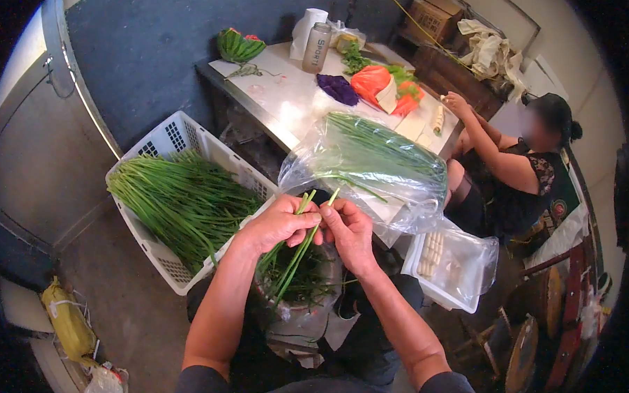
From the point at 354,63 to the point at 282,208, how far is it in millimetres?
717

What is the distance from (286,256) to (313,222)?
26.7cm

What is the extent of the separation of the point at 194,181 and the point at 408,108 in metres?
0.744

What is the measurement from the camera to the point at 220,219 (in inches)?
20.76

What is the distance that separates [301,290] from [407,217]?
0.393m

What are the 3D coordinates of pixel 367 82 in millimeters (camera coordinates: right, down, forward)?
(181, -383, 632)

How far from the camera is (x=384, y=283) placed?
31.6 cm

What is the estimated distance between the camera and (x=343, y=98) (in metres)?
0.626

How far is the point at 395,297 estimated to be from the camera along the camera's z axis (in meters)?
0.306

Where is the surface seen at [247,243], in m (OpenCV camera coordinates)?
(-0.092, 0.066, 0.282)

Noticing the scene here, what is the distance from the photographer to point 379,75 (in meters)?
0.637

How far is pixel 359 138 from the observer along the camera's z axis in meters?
0.522

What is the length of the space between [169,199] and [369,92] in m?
0.673

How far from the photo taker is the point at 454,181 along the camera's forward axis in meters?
0.676

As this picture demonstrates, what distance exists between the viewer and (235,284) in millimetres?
279

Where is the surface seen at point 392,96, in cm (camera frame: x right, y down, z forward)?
(27.1, -34.3, 64.7)

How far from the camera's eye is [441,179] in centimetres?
51.2

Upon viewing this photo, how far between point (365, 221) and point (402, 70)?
0.882 m
